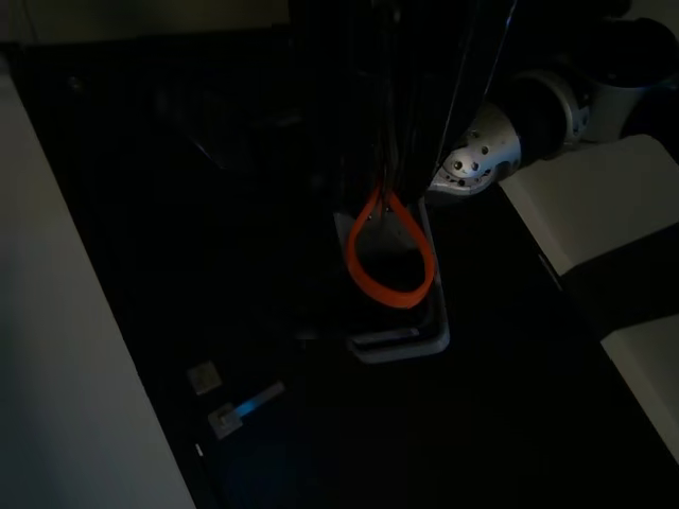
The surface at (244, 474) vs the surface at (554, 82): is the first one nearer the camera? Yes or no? no
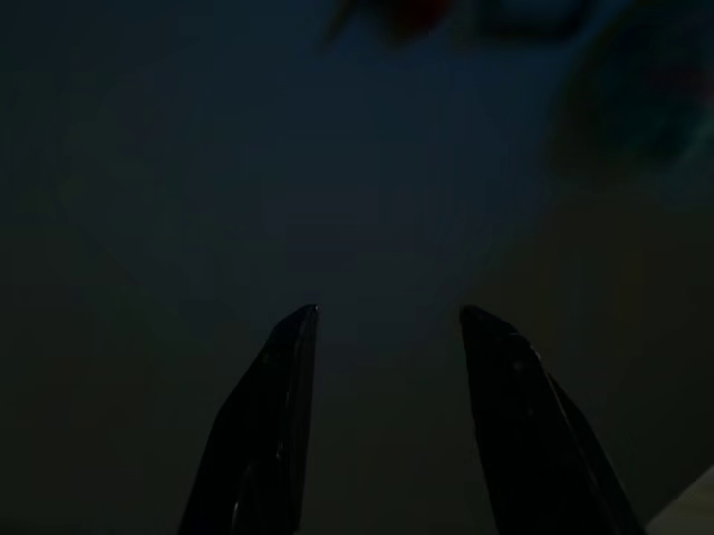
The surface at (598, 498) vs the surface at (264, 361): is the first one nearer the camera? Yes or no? yes
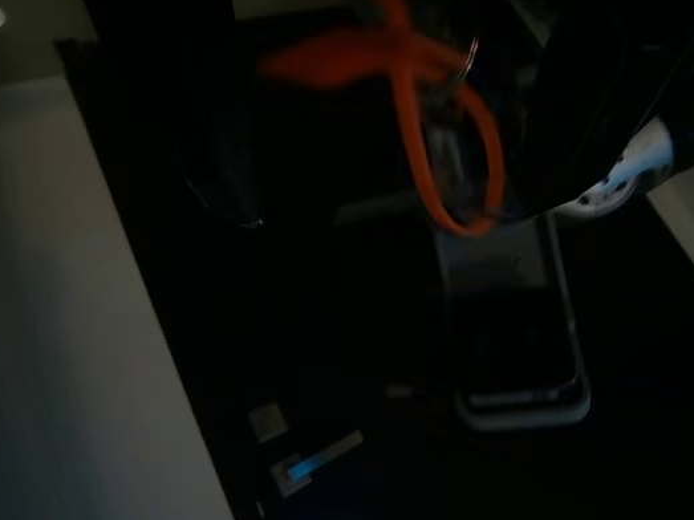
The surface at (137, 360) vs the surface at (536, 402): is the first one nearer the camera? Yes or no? no
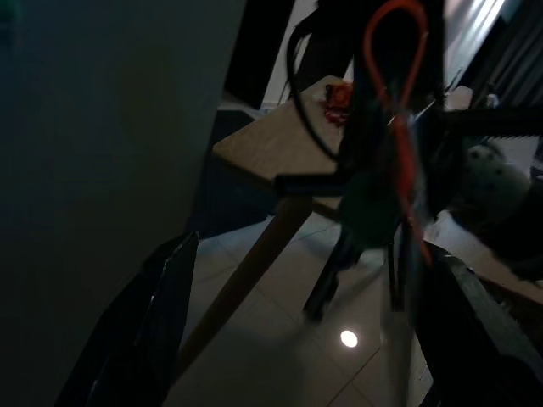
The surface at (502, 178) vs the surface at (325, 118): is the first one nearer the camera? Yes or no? yes
